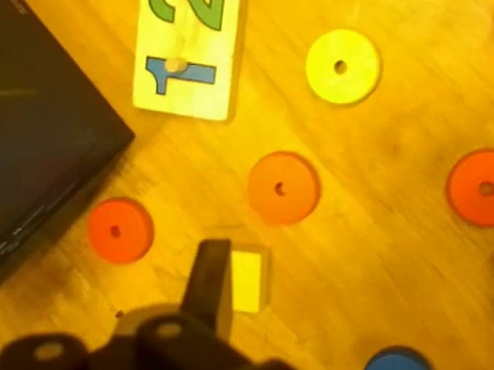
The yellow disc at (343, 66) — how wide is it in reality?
Approx. 3.6 cm.

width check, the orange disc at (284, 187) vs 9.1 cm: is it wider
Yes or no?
No.

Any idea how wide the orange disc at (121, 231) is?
Approx. 3.8 cm.

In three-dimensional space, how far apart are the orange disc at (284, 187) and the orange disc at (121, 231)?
Approx. 9.6 cm.

